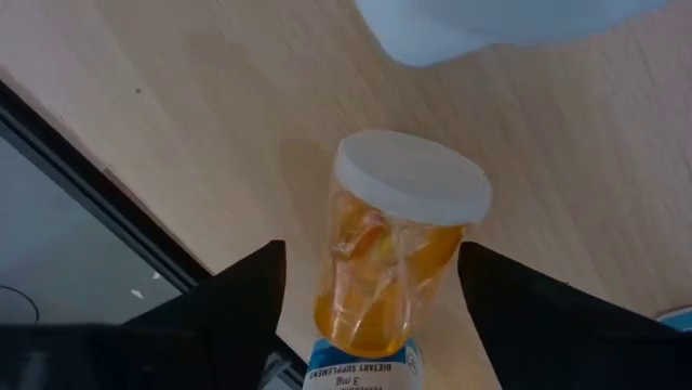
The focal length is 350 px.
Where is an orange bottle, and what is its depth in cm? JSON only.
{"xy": [409, 189], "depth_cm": 9.6}
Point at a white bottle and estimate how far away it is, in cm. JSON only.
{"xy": [428, 30], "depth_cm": 5.3}
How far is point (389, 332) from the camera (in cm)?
10.9
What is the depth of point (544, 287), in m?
0.073
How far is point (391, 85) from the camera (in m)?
0.115
